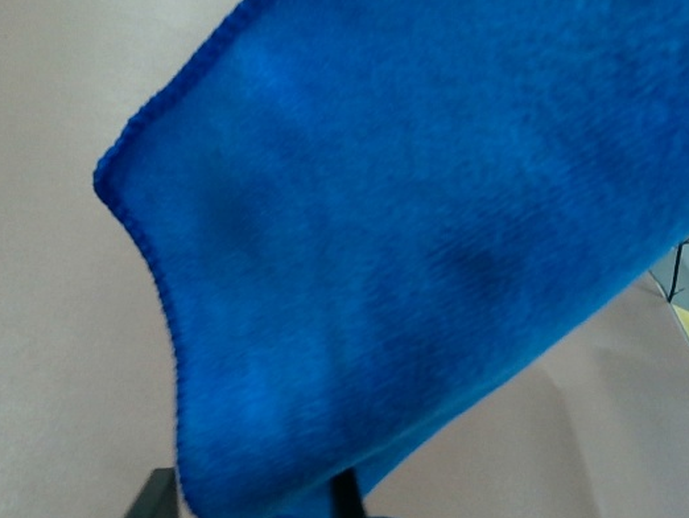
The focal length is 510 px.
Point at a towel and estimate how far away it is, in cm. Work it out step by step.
Pixel: (397, 177)
Endpoints: (141, 252), (665, 252)
Apparent size = 665 − 141 = 524 px
True size ≈ 13.7 cm
Depth = focal length × true size / apparent size = 510 × 13.7 / 524 = 13.3 cm
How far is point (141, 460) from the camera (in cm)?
32.2
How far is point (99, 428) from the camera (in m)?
0.322
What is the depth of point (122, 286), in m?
0.388
